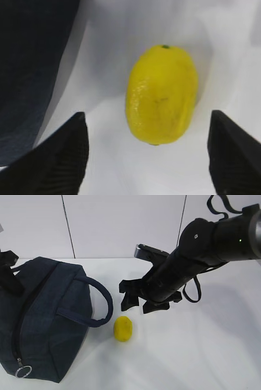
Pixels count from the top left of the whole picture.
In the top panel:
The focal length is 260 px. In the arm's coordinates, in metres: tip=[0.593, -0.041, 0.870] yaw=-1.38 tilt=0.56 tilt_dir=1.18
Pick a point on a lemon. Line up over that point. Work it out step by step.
Lemon: pixel (161, 95)
Spot straight below the gripper: (186, 101)
Offset right in the image ≈ -0.013 m
Offset up in the image ≈ 0.005 m
Image right, in the arm's axes = (cos(yaw), sin(yaw)) = (cos(-1.38), sin(-1.38)) = (0.190, -0.982)
Image up, in the arm's axes = (-sin(yaw), cos(yaw)) = (0.982, 0.190)
Move = offset right · image right + offset up · image up = -0.013 · (0.190, -0.982) + 0.005 · (0.982, 0.190) = (0.002, 0.014) m
Goal = tip + move = (0.593, -0.041) + (0.002, 0.014) = (0.595, -0.027) m
Length of the move = √(0.002² + 0.014²) = 0.014 m
Lined up already (within 0.02 m)? 0.014 < 0.02, so yes
